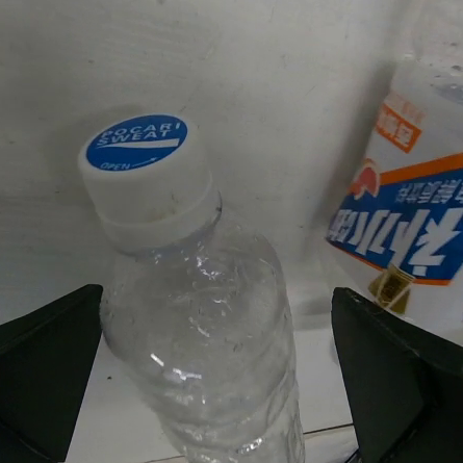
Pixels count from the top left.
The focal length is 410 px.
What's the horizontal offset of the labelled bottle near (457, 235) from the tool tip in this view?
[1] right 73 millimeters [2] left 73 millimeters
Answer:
[1] right 73 millimeters
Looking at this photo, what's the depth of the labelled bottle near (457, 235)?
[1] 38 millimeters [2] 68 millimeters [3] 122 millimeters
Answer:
[3] 122 millimeters
